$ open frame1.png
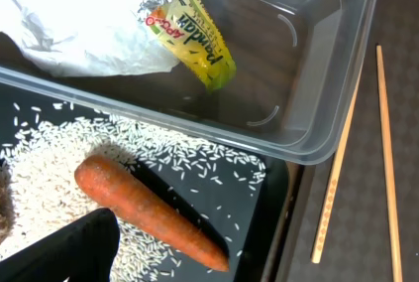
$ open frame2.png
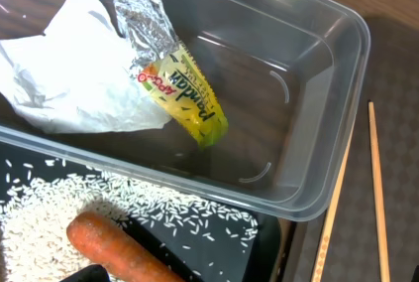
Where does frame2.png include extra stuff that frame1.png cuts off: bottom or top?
Top
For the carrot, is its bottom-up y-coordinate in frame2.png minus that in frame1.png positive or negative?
Negative
